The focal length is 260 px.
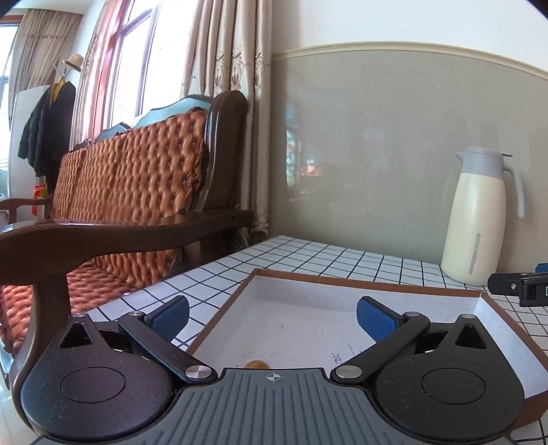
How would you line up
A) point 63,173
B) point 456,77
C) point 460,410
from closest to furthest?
point 460,410 < point 456,77 < point 63,173

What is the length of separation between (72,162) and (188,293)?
1.508 m

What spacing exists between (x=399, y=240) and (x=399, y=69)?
454mm

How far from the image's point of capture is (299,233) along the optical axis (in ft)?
2.416

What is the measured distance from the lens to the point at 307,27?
61.4 centimetres

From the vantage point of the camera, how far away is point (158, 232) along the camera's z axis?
16.94 inches

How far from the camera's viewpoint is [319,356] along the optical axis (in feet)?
0.773

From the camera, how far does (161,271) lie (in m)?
0.629

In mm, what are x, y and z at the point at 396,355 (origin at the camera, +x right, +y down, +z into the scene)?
(38, 37, 67)

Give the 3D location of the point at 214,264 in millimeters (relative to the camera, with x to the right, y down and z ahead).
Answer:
(-111, 53, 472)

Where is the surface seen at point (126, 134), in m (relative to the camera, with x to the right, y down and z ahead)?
(-0.597, -0.413, 0.857)

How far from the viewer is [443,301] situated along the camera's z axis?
0.284 meters

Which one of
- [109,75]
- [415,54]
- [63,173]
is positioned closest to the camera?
[415,54]

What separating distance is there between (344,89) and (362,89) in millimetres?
50

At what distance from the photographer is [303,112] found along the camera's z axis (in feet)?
2.183

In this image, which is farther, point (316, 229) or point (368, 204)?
point (316, 229)

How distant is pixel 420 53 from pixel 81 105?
202.0 cm

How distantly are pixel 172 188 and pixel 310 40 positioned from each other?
0.616m

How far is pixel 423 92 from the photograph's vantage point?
49.0cm

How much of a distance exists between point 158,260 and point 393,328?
64.8 centimetres

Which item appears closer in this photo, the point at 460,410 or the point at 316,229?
the point at 460,410

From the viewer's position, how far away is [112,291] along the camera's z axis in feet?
2.048

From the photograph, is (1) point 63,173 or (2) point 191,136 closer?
(2) point 191,136
